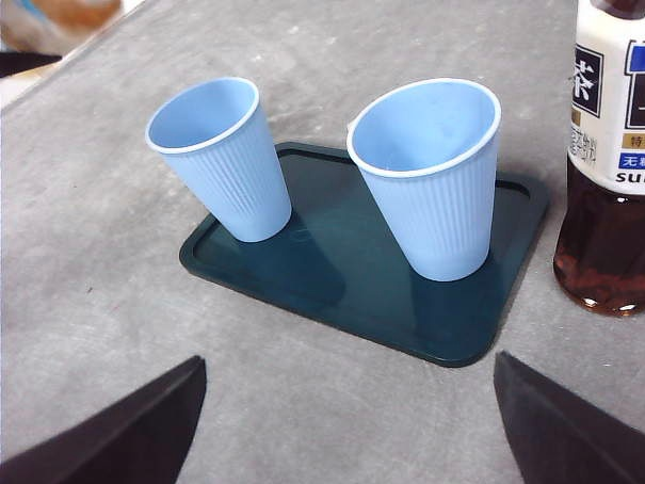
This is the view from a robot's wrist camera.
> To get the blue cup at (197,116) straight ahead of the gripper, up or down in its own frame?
up
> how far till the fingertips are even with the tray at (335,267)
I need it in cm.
22.9 cm
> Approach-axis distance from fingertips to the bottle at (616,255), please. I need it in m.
0.125 m
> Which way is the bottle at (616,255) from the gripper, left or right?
right
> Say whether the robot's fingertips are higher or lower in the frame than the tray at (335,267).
lower
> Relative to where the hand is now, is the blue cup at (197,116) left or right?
left
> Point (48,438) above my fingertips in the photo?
no
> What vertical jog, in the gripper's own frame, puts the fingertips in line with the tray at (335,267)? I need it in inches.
down by 2.7 in
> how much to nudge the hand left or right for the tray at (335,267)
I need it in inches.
left by 0.4 in
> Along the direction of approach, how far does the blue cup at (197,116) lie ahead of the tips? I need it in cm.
28.2 cm
